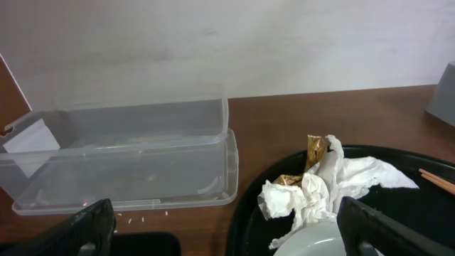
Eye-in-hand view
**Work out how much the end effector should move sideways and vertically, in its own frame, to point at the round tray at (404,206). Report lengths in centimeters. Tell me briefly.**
Shift 22.1 cm right and 14.0 cm down.

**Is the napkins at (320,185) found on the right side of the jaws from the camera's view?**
Yes.

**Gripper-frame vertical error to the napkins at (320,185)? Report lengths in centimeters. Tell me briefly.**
It's 11.2 cm down in the gripper's frame.

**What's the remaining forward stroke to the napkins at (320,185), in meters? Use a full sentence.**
Along where the gripper points, the separation between its tips and the napkins at (320,185) is 0.149 m.

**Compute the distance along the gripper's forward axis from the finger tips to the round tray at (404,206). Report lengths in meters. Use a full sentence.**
The axial distance from the jaws to the round tray at (404,206) is 0.142 m.

